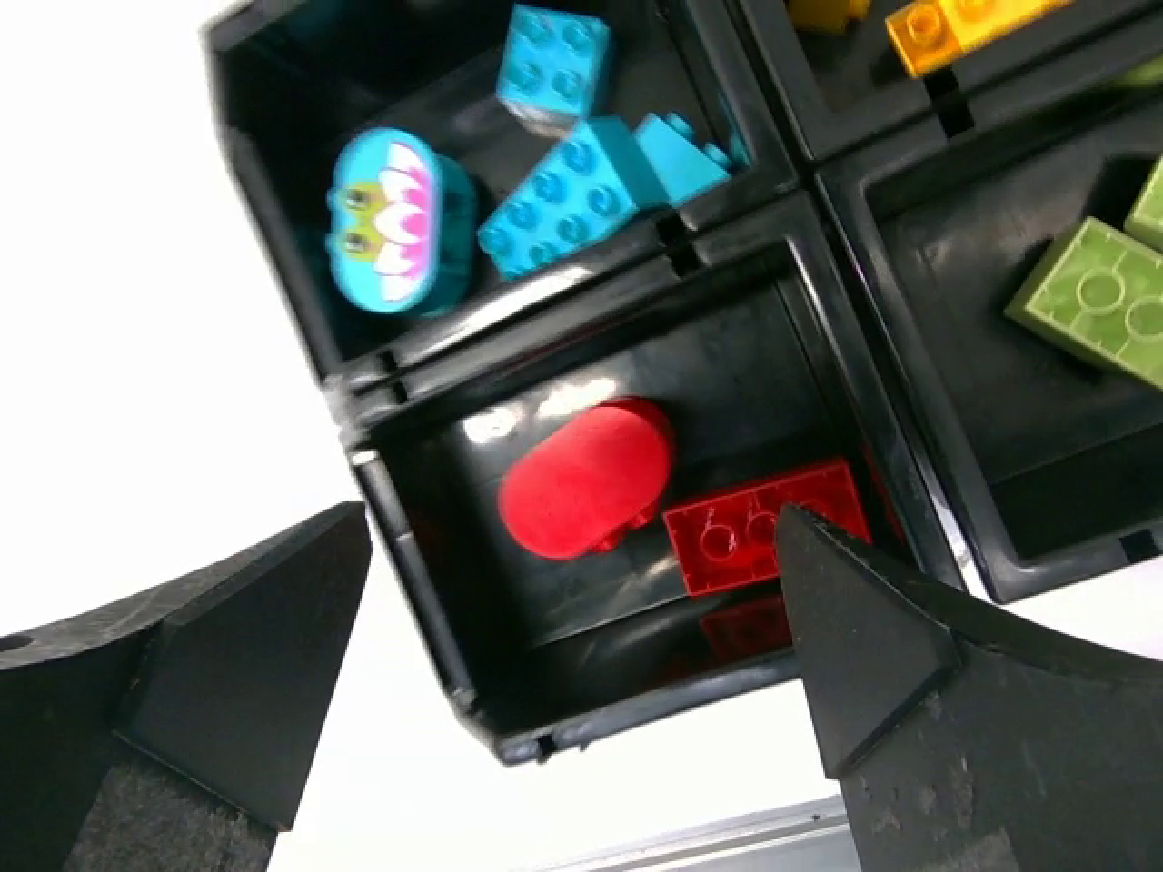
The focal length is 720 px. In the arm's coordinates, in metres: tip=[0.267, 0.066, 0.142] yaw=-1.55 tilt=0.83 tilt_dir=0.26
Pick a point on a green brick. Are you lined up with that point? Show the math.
Green brick: at (1100, 300)
Where the gripper would land if lowered vertically: (649, 470)
Gap right in the image ≈ 0.134 m
Gap up in the image ≈ 0.054 m
Image right, in the arm's axes = (cos(yaw), sin(yaw)) = (cos(-1.55), sin(-1.55)) = (0.021, -1.000)
Image up, in the arm's axes = (-sin(yaw), cos(yaw)) = (1.000, 0.021)
Move = gap right × image right + gap up × image up = 0.134 × (0.021, -1.000) + 0.054 × (1.000, 0.021) = (0.057, -0.133) m
Goal = tip + move = (0.267, 0.066) + (0.057, -0.133) = (0.324, -0.067) m
Distance to move = √(0.057² + (-0.133)²) = 0.145 m
Lined up (within 0.02 m)? 0.145 ≥ 0.02, so no
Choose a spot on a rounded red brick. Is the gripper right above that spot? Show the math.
Rounded red brick: at (586, 478)
Where the gripper would land if lowered vertically: (649, 470)
Gap right in the image ≈ -0.021 m
Gap up in the image ≈ -0.004 m
Image right, in the arm's axes = (cos(yaw), sin(yaw)) = (cos(-1.55), sin(-1.55)) = (0.021, -1.000)
Image up, in the arm's axes = (-sin(yaw), cos(yaw)) = (1.000, 0.021)
Move = gap right × image right + gap up × image up = -0.021 × (0.021, -1.000) + (-0.004) × (1.000, 0.021) = (-0.004, 0.021) m
Goal = tip + move = (0.267, 0.066) + (-0.004, 0.021) = (0.263, 0.087) m
Distance to move = √((-0.004)² + 0.021²) = 0.021 m
Lined up (within 0.02 m)? 0.021 ≥ 0.02, so no
